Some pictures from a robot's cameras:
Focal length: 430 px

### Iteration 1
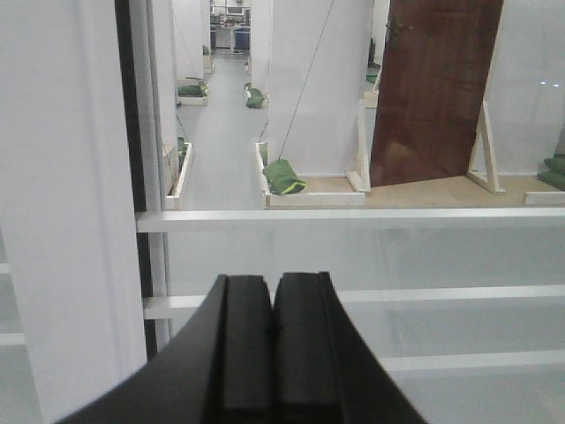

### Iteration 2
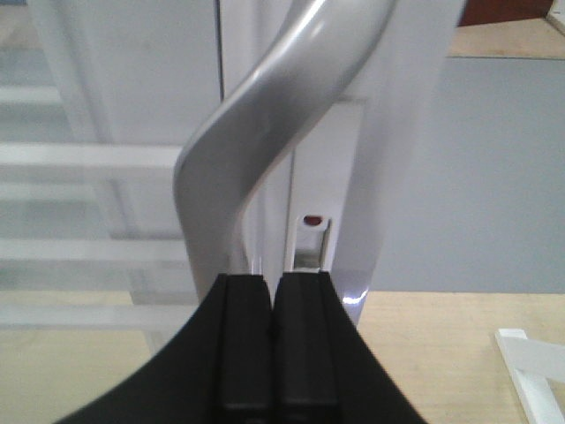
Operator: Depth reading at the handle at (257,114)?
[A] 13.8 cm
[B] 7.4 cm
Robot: [A]
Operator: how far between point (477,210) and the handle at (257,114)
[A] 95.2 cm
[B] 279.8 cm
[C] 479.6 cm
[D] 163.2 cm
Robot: [D]
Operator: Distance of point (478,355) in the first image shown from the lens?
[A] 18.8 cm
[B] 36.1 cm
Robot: [B]
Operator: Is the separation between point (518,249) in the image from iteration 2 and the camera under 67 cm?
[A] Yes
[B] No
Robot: [B]
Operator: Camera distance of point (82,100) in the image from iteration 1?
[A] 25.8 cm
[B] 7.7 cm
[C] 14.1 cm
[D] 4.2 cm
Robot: [A]
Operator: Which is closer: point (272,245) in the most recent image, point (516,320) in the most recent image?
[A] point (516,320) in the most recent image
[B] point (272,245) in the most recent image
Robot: [B]
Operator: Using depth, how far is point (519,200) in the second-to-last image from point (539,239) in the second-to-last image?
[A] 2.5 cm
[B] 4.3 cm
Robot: [B]
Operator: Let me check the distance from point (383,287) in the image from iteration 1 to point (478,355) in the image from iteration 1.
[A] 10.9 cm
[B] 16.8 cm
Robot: [A]
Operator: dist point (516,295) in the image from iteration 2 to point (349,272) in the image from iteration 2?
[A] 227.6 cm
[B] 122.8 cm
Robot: [B]
